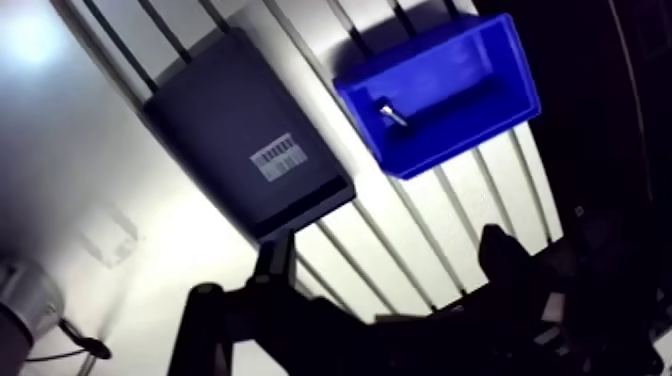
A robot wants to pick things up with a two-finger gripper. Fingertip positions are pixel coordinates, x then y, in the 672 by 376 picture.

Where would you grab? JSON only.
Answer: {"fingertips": [[289, 117], [309, 103]]}

